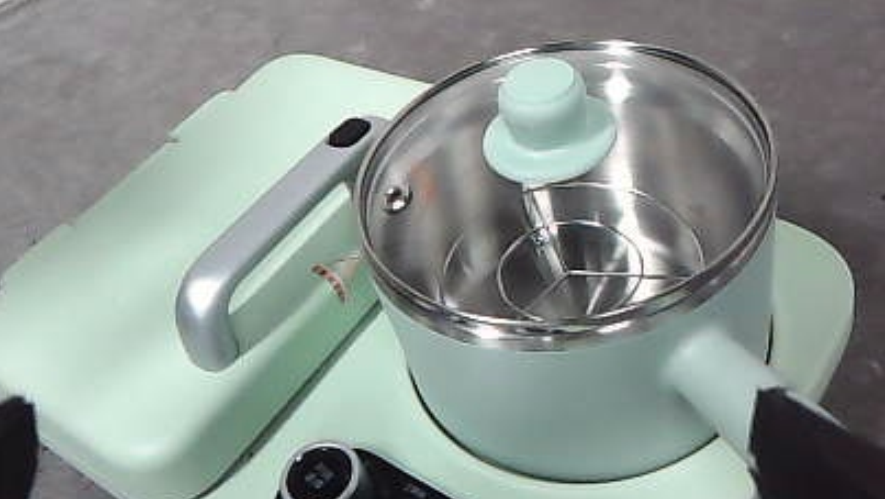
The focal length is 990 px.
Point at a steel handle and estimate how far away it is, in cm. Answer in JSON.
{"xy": [216, 273], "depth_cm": 40.6}
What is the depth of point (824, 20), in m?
0.629
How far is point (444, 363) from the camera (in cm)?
35.9
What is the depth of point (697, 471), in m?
0.367
